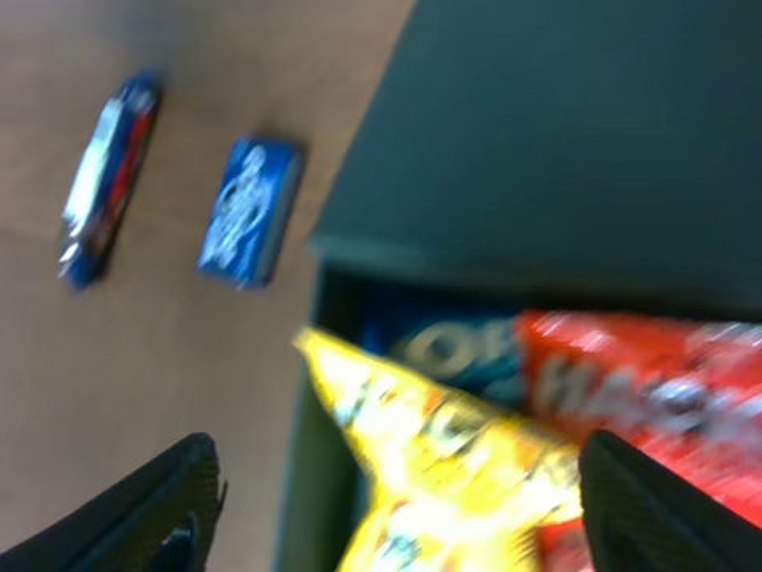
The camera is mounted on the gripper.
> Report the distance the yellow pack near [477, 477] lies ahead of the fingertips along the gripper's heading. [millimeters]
55
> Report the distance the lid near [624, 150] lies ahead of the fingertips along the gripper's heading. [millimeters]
111
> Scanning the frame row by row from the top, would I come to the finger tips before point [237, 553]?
yes
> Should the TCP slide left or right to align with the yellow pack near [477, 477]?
right
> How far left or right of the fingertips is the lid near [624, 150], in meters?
right: 0.081
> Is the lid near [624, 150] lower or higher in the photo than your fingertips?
higher
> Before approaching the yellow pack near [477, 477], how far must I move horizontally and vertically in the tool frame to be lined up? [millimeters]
right: 27; down: 56
